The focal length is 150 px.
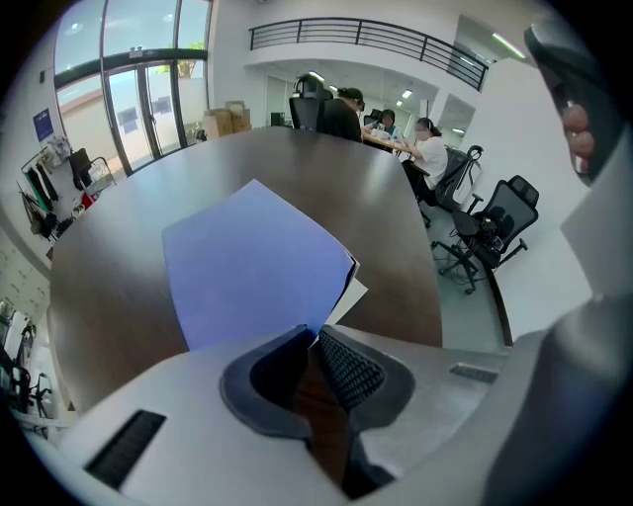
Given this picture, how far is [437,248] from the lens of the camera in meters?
1.56

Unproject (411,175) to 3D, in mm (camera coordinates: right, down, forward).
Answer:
(1117, -906, 1426)

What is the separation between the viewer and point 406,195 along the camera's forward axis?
0.34 meters

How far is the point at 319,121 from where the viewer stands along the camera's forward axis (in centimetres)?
91.0

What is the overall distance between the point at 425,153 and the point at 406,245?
177.7cm

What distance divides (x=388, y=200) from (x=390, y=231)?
4.55 inches

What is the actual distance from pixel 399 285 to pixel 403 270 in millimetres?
25

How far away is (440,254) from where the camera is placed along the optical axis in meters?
1.50

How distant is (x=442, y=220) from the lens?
2037 mm

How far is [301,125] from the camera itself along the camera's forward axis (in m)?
1.13

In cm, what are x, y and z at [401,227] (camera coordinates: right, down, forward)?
(15.3, -4.6, 24.2)

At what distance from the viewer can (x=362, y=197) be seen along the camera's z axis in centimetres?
28.7

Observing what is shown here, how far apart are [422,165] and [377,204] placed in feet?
5.60

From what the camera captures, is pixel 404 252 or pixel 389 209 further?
pixel 389 209

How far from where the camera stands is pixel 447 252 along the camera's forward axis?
154.3 centimetres

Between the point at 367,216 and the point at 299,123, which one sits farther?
the point at 299,123

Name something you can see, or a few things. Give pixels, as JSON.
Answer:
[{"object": "cover", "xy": [252, 262]}]

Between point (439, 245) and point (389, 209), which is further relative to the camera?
point (439, 245)
